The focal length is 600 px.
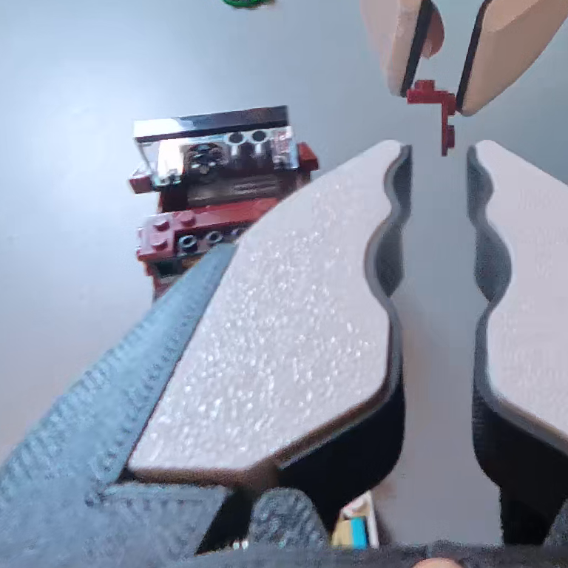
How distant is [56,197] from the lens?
27.9cm

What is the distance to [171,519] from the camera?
6.8cm

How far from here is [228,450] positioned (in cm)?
7.2

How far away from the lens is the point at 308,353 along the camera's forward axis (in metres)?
0.081

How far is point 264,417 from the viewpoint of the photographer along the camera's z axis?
0.075 meters
